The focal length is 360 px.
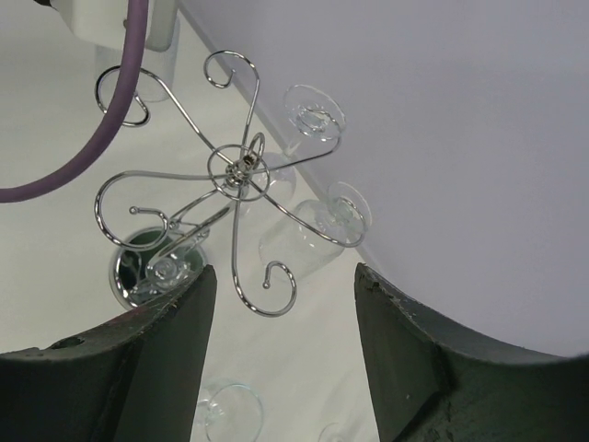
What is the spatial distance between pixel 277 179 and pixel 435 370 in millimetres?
705

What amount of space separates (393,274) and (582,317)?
335 millimetres

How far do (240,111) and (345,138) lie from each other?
0.237 meters

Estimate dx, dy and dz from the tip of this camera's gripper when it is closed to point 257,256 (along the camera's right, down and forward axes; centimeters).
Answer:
(-6.4, 3.9, 51.4)

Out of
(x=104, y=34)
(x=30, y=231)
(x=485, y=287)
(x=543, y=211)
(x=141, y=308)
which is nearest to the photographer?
(x=141, y=308)

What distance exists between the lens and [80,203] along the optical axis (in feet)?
1.781

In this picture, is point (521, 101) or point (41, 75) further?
point (41, 75)

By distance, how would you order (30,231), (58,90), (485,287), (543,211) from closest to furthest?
(30,231) → (543,211) → (58,90) → (485,287)

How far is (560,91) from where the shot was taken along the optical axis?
0.469 m

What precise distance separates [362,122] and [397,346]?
0.635 m

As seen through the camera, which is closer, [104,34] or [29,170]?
[104,34]

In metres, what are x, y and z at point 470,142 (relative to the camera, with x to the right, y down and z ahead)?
(0.281, -0.130, 0.570)

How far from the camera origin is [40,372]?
45 mm

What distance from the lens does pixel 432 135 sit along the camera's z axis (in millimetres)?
604

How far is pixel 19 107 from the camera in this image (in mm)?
551

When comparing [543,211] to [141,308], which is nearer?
[141,308]

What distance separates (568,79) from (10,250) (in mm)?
764

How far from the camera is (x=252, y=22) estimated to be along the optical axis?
2.381 ft

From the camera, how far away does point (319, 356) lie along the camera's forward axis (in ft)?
2.124

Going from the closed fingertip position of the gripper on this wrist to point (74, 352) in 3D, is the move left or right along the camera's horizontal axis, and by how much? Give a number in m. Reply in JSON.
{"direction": "left", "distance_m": 0.037}

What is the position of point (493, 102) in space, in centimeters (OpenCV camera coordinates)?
(29.2, -17.8, 52.4)

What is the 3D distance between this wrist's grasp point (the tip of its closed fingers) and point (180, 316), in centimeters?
5.7

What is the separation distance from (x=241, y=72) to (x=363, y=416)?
2.440 ft

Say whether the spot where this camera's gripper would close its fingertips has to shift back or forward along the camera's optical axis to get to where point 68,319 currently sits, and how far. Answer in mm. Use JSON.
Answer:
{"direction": "forward", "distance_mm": 330}

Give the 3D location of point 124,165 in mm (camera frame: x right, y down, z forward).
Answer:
(-284, -99, 601)

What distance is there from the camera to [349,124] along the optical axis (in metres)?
0.696

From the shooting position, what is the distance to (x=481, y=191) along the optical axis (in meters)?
0.594
